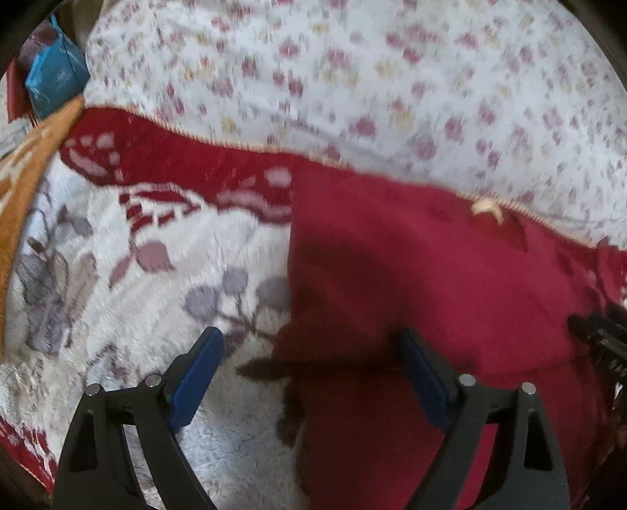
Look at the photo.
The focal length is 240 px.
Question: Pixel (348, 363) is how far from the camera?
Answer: 10.7 cm, roughly.

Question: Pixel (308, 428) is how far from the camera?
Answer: 9.8 cm, roughly.

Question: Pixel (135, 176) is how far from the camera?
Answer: 22.1 cm, roughly.

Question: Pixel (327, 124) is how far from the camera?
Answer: 24.9 cm, roughly.

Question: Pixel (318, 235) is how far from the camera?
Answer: 14.6 cm, roughly.

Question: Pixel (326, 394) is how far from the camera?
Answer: 10.7 cm, roughly.

